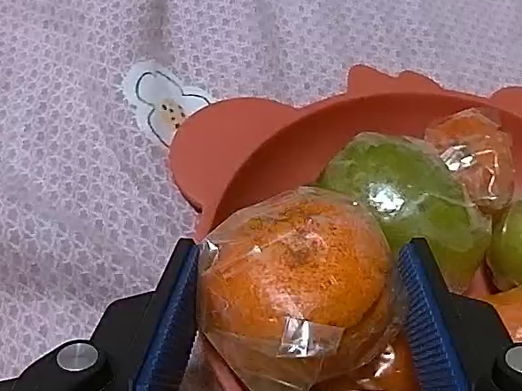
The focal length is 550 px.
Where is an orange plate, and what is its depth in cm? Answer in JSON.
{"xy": [237, 152], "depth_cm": 16.1}
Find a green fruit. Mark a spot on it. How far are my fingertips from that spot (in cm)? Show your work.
Where the fingertips would meet: at (297, 268), depth ≈ 13.1 cm
Green fruit: at (399, 179), depth ≈ 14.2 cm
Forward = object depth − fingertip depth = 14.2 − 13.1 = 1.1 cm
Right of the fingertips ≈ 2.7 cm
Down from the fingertips ≈ -2.1 cm
Total distance = √(forward² + right² + down²) = √(1.1² + 2.7² + (-2.1)²) = 3.6 cm
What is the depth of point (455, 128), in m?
0.176
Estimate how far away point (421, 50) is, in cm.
22.3
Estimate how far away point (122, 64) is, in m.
0.167
